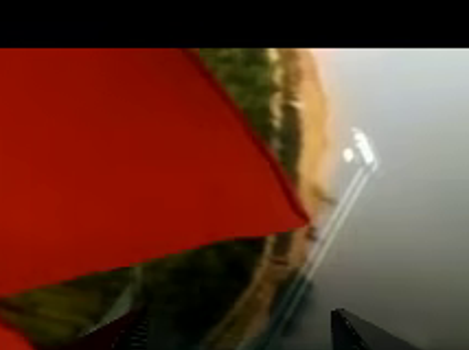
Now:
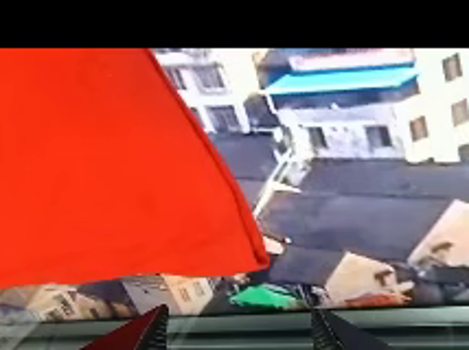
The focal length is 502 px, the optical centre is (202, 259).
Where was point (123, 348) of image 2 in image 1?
on the gripper
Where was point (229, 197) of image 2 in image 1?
moved
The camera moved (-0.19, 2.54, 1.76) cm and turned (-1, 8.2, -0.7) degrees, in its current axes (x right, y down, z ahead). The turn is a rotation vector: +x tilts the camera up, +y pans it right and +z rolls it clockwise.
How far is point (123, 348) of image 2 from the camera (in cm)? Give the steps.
Match in image 1: it moves with the camera, so can't triangulate
Depth by eye ≈ 14.0 cm
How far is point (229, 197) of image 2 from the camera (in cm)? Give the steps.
Match in image 1: it moved, so can't triangulate
Depth by eye ≈ 27.4 cm
